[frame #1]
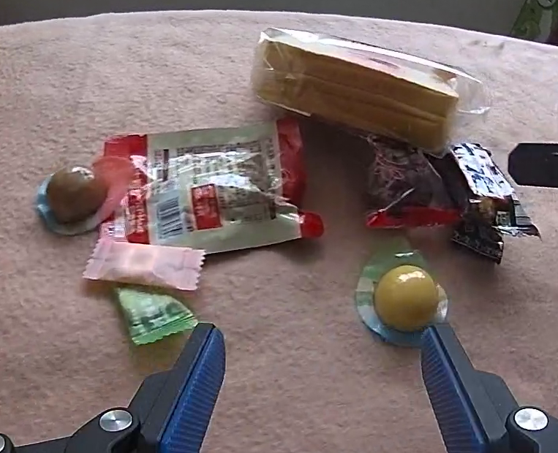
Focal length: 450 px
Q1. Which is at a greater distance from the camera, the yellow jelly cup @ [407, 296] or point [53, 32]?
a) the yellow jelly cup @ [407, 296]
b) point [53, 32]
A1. b

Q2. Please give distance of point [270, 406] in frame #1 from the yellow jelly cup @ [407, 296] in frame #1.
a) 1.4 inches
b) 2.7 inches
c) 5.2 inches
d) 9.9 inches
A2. b

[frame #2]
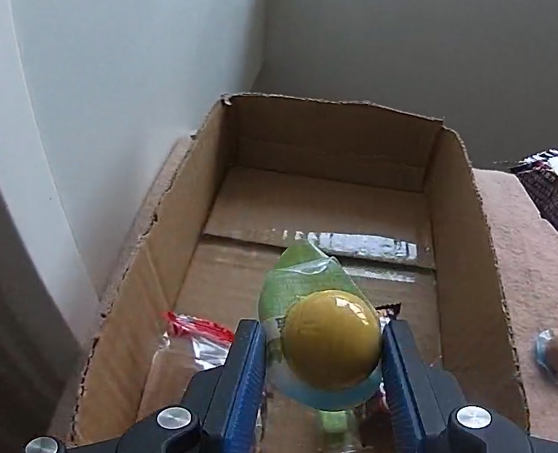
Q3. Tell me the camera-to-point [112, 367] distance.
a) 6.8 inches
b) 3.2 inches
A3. a

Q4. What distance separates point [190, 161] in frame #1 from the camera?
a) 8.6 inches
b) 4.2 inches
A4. a

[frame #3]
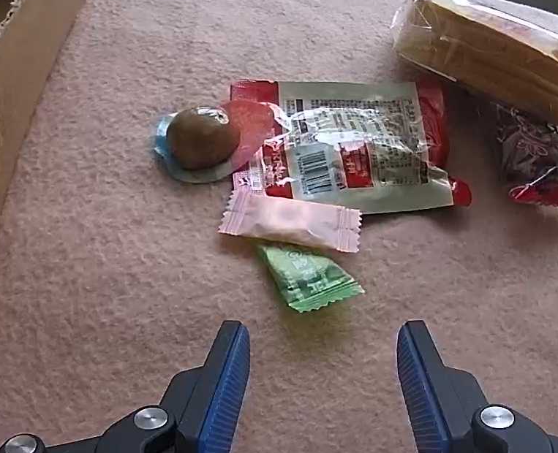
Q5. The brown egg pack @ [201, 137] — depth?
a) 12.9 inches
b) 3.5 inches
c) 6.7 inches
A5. c

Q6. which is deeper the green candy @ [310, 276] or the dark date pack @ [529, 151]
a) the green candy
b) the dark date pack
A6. b

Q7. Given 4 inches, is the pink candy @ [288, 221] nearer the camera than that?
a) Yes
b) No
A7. b

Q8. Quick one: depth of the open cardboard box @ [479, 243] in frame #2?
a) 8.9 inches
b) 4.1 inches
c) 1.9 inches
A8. a

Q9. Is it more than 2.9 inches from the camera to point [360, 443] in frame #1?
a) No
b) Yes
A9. b

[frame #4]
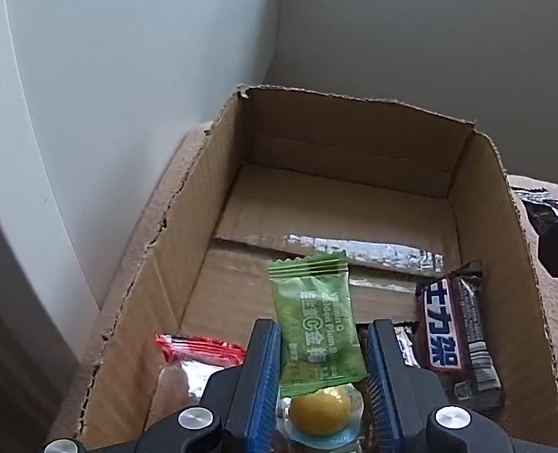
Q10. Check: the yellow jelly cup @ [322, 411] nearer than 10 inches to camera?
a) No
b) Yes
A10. b

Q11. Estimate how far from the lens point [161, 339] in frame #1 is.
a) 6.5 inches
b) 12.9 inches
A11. a

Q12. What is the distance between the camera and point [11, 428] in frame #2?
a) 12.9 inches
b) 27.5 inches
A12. a

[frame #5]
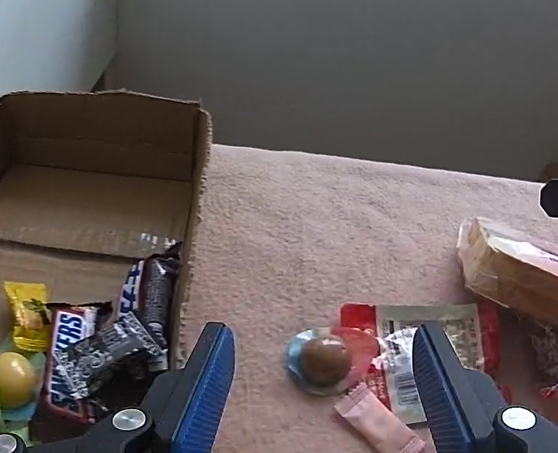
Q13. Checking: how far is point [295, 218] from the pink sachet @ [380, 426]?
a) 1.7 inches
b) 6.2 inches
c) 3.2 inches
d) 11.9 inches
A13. b

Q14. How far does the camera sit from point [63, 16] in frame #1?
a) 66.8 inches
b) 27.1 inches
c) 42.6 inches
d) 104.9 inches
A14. b

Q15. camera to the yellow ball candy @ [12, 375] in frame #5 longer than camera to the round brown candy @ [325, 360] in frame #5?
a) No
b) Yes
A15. a

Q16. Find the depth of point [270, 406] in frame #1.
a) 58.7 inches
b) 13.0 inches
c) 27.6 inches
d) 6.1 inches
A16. d

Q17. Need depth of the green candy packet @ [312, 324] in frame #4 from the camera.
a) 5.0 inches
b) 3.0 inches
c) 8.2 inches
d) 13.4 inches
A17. a

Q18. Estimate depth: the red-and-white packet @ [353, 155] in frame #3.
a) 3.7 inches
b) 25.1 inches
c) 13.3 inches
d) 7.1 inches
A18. d

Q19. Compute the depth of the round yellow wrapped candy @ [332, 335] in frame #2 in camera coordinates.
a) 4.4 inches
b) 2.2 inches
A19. a

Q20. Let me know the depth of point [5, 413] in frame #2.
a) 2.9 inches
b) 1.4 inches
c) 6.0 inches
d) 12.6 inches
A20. d

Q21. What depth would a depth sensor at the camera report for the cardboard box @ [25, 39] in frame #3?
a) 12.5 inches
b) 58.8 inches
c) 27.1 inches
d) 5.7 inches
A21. d

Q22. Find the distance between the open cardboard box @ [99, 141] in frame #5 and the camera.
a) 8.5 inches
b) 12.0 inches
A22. b

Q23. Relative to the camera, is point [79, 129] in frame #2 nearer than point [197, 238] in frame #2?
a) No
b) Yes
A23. b

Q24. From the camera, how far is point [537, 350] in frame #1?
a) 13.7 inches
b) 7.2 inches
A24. b

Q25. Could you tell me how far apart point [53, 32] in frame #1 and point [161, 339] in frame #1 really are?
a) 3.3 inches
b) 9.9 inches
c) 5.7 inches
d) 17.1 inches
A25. b

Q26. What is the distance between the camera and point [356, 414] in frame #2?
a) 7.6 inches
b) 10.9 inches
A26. a

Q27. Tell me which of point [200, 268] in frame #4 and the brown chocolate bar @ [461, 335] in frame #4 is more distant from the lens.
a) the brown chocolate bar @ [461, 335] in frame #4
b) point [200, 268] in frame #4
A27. b

